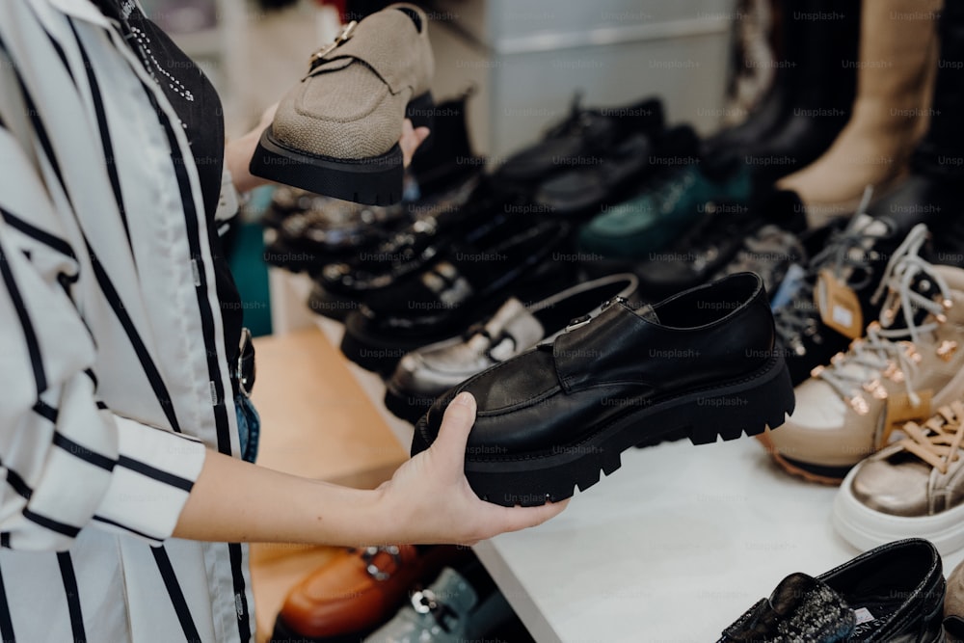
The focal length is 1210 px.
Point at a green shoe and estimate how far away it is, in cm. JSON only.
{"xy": [665, 210], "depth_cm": 124.0}
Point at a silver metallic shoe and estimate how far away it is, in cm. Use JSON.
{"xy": [495, 342], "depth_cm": 98.9}
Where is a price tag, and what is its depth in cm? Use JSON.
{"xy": [839, 306], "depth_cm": 95.4}
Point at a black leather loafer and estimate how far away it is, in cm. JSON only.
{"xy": [620, 391], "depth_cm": 83.7}
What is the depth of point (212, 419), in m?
0.797
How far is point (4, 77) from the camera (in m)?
0.685
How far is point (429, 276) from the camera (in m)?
1.113
